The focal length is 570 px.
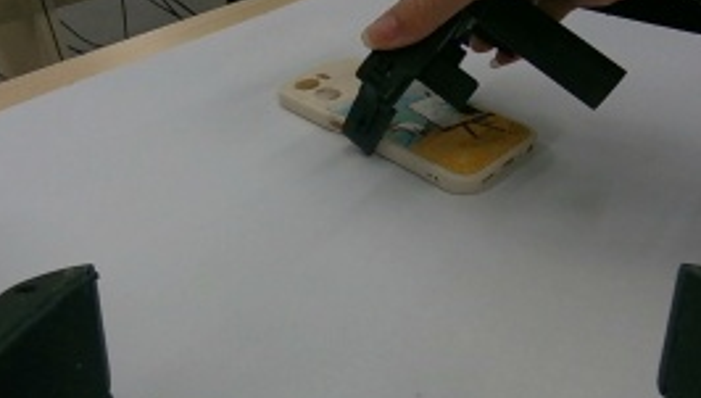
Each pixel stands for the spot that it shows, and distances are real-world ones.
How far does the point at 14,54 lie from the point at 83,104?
1.665m

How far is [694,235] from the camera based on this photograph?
0.301 meters

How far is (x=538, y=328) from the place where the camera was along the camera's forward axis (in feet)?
0.814

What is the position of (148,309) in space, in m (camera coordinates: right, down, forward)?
(-0.091, 0.050, 0.253)

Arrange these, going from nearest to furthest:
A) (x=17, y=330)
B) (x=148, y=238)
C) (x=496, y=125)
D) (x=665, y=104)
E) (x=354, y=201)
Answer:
1. (x=17, y=330)
2. (x=148, y=238)
3. (x=354, y=201)
4. (x=496, y=125)
5. (x=665, y=104)

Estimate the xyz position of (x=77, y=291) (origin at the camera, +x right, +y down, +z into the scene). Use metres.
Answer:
(-0.039, 0.013, 0.080)

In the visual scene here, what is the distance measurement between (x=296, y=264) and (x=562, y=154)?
190 mm

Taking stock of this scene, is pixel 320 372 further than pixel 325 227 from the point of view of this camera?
No

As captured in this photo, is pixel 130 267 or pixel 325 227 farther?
pixel 325 227

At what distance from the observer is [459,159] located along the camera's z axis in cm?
33.7

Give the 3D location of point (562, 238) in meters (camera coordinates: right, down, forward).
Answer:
(0.110, 0.021, 0.298)

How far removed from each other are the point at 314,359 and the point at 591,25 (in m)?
0.444

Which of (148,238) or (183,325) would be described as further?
(148,238)

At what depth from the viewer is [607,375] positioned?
22.8 centimetres

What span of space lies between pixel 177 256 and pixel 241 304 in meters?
0.049

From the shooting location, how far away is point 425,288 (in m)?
0.267

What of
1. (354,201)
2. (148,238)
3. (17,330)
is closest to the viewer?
(17,330)

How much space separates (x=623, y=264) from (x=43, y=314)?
27.4 centimetres

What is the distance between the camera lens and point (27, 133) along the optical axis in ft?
1.248

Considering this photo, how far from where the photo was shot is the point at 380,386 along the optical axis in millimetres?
222

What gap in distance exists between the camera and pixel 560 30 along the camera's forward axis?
30.3 cm

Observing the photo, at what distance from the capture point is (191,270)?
0.274 meters

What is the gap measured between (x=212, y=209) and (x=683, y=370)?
0.260m
